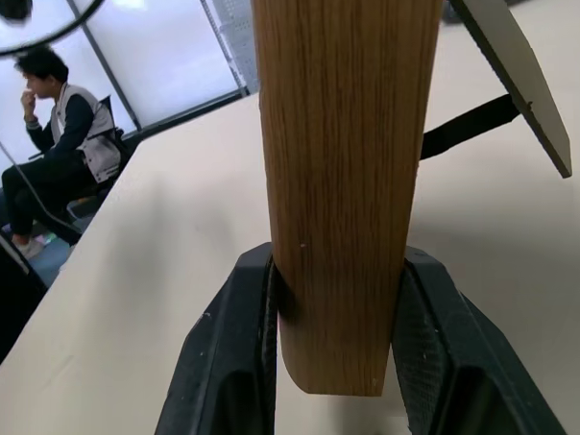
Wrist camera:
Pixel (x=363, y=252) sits 3 inches from the camera.
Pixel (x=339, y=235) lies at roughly 3 inches from the camera.
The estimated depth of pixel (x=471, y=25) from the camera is 3 inches.
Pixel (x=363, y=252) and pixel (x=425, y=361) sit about 1 inch from each other.
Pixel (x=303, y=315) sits 3 inches from the camera.
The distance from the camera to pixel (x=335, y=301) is 3 inches.
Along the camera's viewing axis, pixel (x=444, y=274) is 3 inches out.
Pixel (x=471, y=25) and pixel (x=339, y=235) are 2 inches apart.
